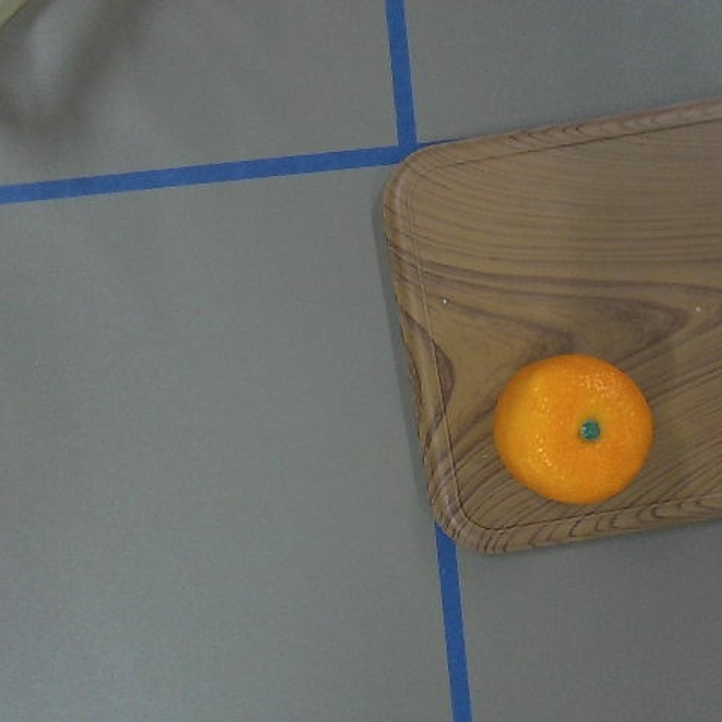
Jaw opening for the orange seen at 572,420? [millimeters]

70

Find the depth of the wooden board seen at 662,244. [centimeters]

36.6

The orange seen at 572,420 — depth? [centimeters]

31.7

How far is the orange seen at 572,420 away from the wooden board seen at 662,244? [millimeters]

118

